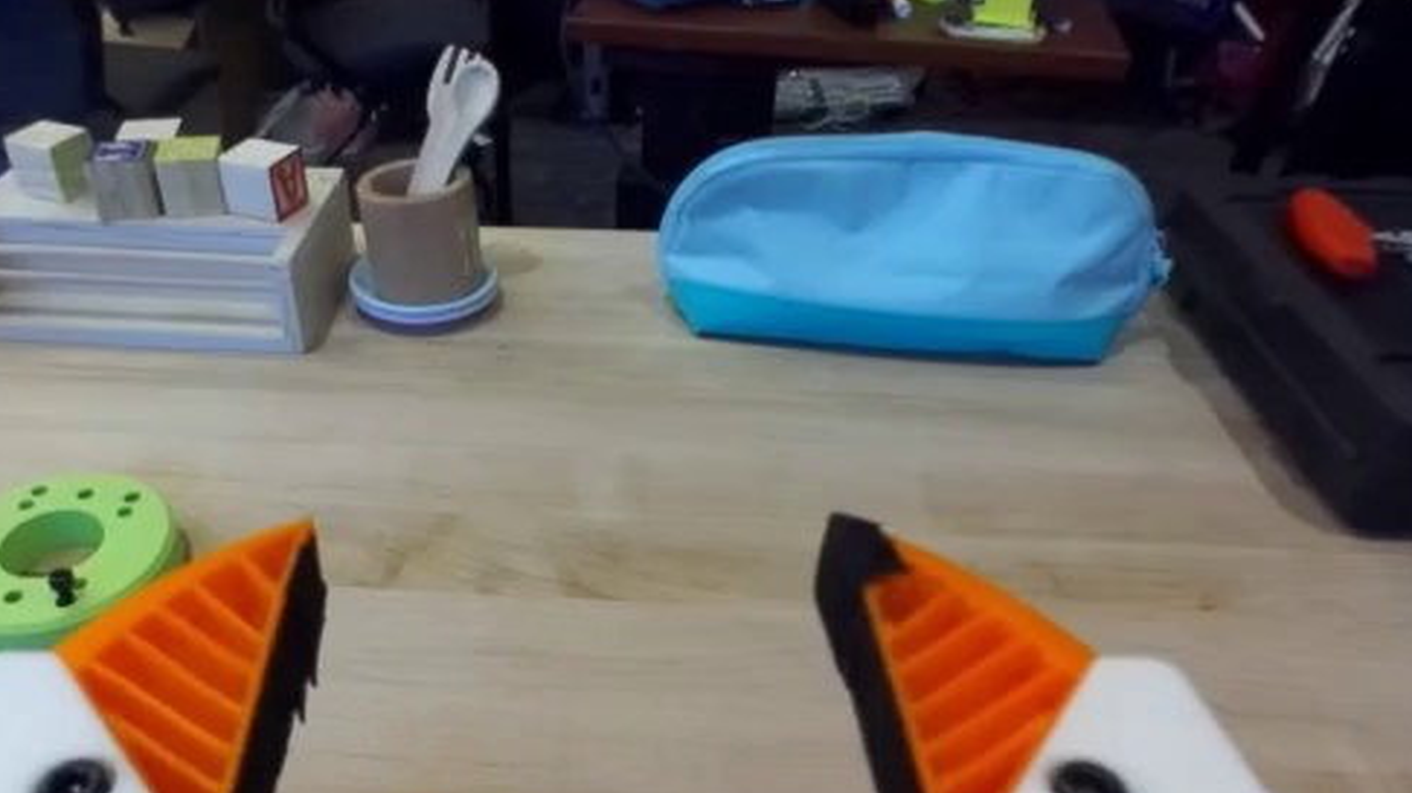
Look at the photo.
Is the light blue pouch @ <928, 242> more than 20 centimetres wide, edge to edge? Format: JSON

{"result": false}

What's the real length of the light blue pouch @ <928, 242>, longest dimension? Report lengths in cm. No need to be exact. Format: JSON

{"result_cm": 24}

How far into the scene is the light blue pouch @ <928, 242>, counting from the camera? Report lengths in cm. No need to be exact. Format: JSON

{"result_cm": 50}

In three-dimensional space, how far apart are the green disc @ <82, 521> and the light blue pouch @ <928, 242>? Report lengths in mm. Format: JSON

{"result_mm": 394}

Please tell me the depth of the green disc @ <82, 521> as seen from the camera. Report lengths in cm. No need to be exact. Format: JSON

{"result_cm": 41}

